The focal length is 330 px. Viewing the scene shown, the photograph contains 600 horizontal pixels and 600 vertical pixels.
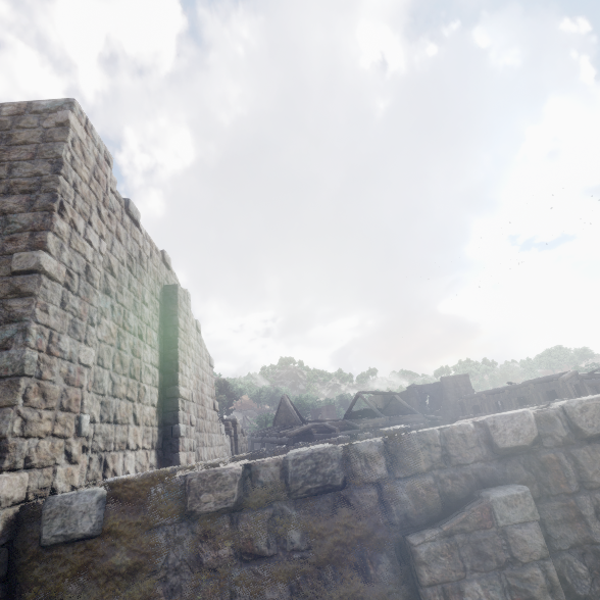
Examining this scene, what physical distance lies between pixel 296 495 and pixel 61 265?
14.3ft

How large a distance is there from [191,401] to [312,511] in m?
6.86

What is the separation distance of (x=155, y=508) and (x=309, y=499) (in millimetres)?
1651

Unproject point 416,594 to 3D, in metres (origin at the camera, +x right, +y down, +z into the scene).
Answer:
(1.16, 2.93, 3.14)

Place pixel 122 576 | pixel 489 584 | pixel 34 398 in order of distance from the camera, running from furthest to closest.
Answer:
pixel 34 398 > pixel 122 576 > pixel 489 584

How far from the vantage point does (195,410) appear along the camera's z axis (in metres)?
11.1

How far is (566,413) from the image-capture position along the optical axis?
3904 mm

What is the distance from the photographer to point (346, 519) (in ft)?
11.2

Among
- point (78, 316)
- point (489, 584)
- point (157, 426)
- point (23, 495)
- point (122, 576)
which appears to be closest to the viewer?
point (489, 584)

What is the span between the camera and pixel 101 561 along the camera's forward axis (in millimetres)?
3225

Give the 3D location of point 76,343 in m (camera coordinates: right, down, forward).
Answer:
(-3.23, 0.64, 4.71)

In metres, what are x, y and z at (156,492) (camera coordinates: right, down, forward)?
(-1.56, 2.10, 3.48)

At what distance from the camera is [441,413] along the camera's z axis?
131ft

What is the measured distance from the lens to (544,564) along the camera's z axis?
119 inches

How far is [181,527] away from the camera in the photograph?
3374 millimetres

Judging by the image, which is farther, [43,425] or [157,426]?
[157,426]

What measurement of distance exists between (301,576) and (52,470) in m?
3.20

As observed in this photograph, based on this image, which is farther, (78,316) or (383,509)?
(78,316)

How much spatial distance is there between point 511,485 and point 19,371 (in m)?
5.56

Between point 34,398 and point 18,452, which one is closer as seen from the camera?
point 18,452

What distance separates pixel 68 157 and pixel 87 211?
0.81 meters

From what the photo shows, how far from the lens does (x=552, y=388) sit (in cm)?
2491

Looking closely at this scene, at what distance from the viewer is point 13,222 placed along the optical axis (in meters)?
4.52
